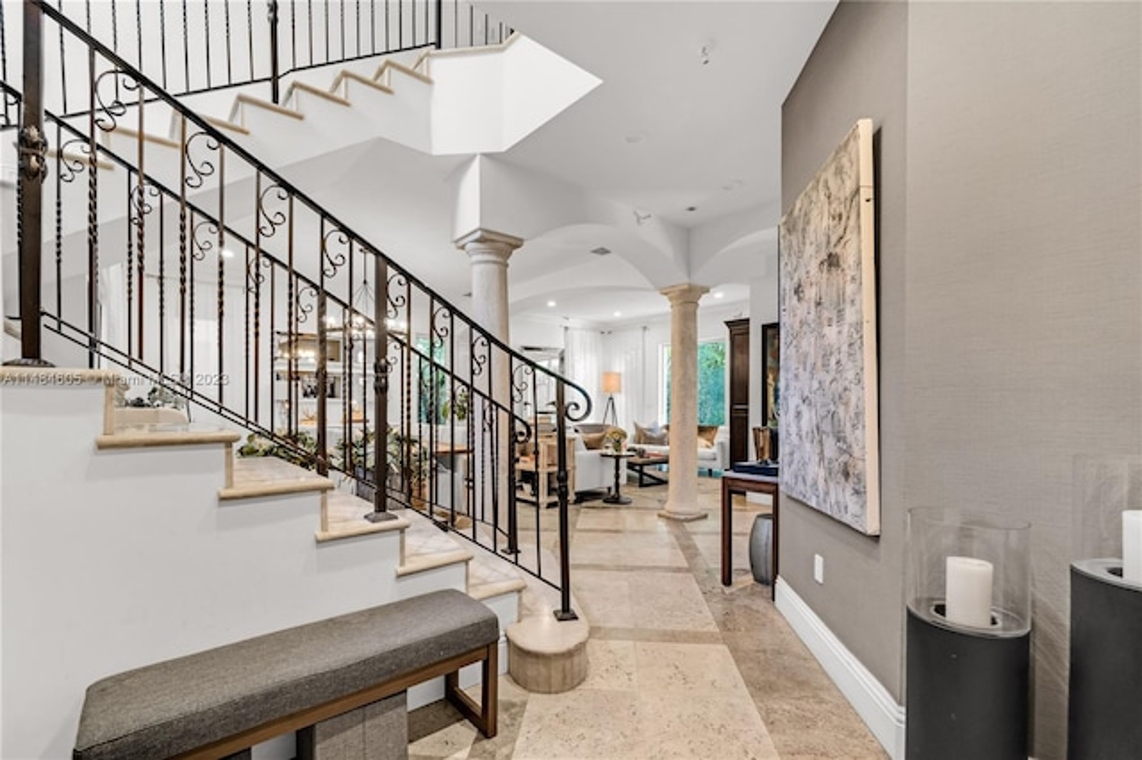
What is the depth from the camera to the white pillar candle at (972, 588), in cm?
133.8
